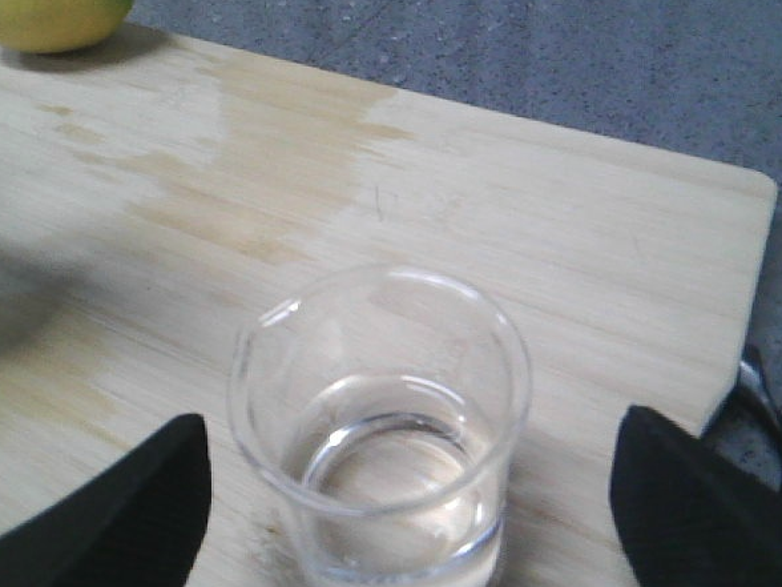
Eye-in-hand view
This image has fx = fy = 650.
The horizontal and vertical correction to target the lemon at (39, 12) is 16.1 cm left and 7.9 cm up.
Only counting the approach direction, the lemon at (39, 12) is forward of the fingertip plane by 20.8 cm.
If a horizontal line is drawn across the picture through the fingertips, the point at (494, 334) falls above it.
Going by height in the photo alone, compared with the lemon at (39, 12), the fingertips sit lower.
